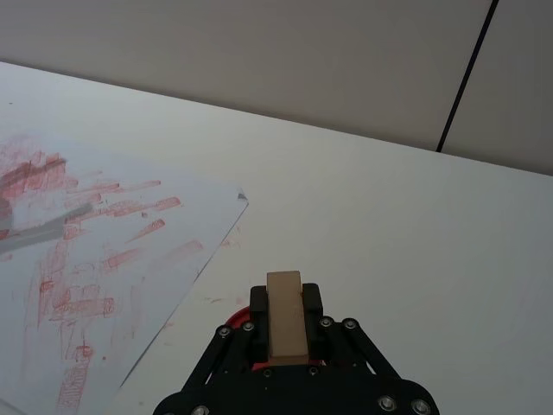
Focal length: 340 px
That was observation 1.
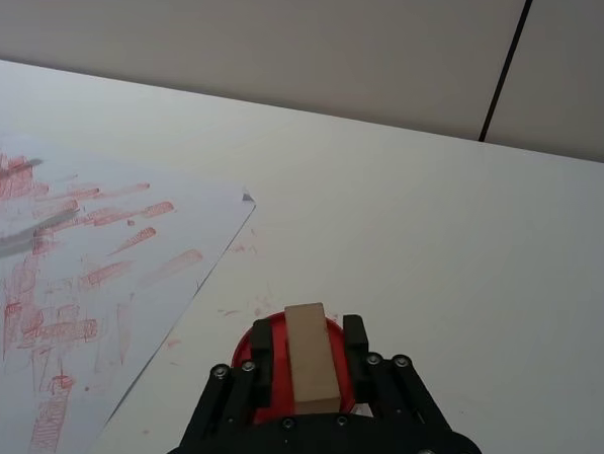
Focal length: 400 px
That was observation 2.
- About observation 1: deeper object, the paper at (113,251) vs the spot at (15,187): the spot at (15,187)
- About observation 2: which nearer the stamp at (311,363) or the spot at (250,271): the stamp at (311,363)
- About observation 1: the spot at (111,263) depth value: 26 centimeters
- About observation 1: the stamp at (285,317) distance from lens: 15 centimeters
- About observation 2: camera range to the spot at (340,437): 10 centimeters
